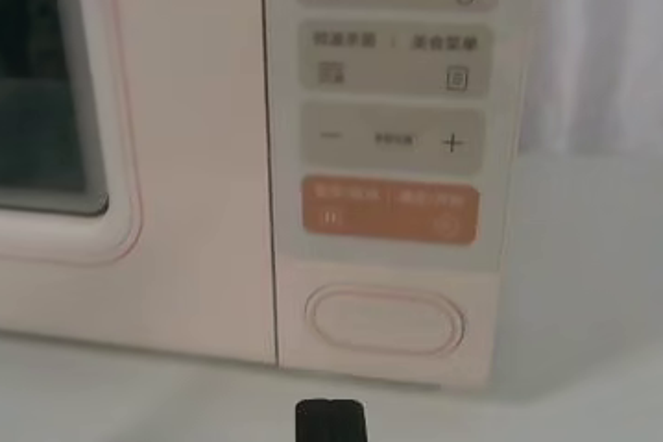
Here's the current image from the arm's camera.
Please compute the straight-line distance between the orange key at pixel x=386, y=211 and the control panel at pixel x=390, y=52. Just about 5.5 cm.
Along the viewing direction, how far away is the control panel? That's 22.2 cm.
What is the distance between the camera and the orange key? The depth is 24.6 cm.
